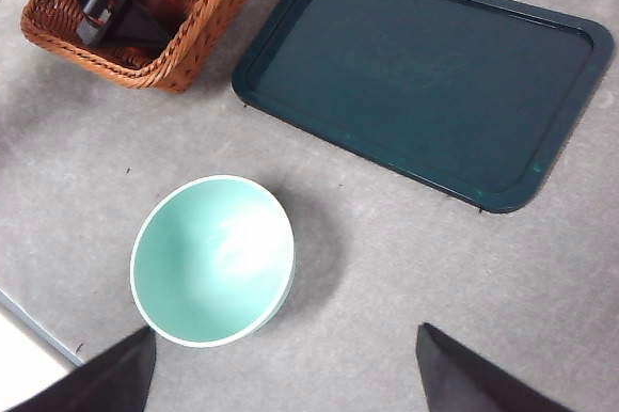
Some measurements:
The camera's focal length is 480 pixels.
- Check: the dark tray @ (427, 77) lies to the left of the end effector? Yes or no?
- No
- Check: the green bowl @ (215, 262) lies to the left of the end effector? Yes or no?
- Yes
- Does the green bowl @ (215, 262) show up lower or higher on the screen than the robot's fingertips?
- Higher
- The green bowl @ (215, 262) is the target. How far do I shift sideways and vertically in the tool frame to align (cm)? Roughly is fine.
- Left 6 centimeters, down 10 centimeters
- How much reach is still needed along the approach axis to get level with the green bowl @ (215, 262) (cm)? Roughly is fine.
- 25 centimeters
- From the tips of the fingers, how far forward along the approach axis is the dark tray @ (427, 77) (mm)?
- 292 millimeters
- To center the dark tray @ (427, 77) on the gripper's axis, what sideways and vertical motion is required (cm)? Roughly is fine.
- Right 11 centimeters, up 4 centimeters
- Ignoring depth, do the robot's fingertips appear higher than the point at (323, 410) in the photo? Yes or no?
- Yes
